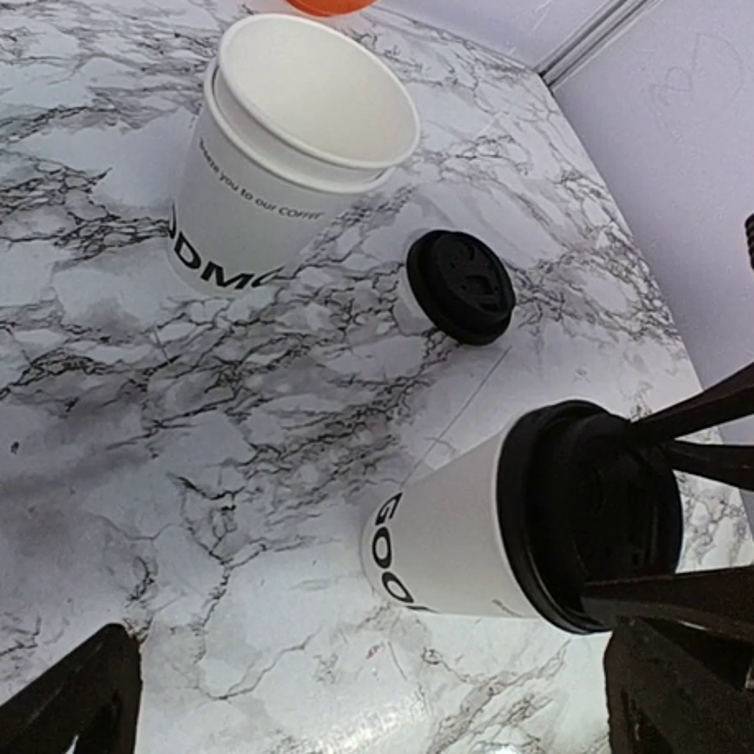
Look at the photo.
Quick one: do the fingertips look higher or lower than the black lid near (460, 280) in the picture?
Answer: lower
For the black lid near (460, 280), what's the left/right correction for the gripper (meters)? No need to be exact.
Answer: 0.06 right
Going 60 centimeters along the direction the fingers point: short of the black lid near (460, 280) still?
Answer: no
